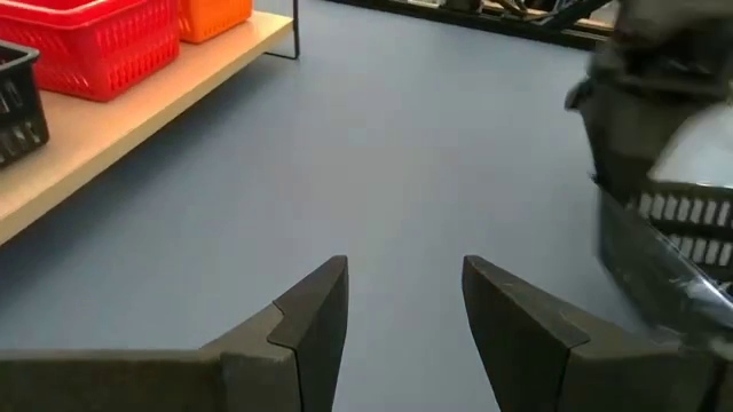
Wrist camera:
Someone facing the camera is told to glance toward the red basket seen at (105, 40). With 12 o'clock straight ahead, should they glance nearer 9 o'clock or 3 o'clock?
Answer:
3 o'clock
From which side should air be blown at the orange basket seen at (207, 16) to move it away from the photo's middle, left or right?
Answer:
Right
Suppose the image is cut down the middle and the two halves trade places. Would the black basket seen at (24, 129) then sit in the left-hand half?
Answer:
No
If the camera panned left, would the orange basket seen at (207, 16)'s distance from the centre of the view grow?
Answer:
No
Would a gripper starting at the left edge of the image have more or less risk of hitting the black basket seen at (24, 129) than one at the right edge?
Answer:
More
